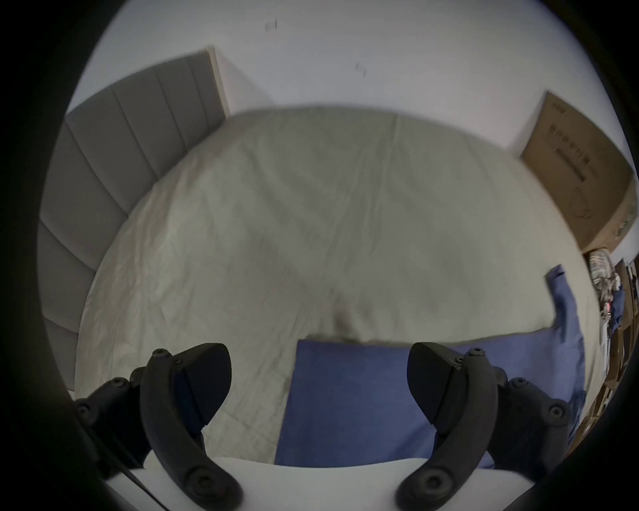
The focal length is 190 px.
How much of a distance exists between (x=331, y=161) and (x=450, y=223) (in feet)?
0.778

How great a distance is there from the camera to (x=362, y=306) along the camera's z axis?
0.186m

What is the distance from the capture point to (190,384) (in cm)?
5.2

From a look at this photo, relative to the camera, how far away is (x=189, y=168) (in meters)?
0.375

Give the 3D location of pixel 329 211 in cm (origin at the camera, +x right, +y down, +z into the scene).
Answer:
(1.3, -6.3, 25.8)

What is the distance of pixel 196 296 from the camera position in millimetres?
194

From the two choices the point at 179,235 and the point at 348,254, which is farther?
the point at 179,235

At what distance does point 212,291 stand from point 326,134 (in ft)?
1.418

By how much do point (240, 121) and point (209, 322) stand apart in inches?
27.69

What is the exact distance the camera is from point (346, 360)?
0.157 meters

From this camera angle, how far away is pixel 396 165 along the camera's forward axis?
1.069 ft

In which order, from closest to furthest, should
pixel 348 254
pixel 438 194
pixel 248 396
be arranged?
pixel 248 396 < pixel 348 254 < pixel 438 194

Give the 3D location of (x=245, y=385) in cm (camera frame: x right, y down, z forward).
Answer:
(-7.2, 12.4, 14.5)

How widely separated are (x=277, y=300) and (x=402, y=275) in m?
0.141

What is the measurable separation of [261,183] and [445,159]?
0.423 meters

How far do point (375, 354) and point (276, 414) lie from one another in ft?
0.359

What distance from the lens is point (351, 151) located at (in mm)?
355

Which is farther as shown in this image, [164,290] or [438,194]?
[438,194]

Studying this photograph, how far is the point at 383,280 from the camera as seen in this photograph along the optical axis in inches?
7.87

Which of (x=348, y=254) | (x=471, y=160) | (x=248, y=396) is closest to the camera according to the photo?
(x=248, y=396)

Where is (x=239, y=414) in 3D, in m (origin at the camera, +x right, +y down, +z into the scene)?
(-0.077, 0.153, 0.128)

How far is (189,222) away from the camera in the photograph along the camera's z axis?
26.1 centimetres

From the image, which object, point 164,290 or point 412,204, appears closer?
point 164,290
